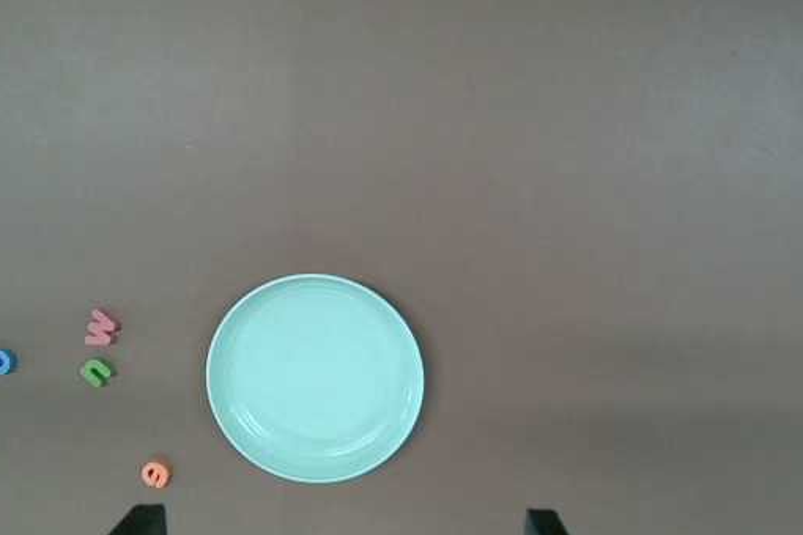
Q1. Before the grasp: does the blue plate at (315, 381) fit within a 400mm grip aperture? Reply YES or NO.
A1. YES

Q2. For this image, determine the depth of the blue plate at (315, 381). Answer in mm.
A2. 577

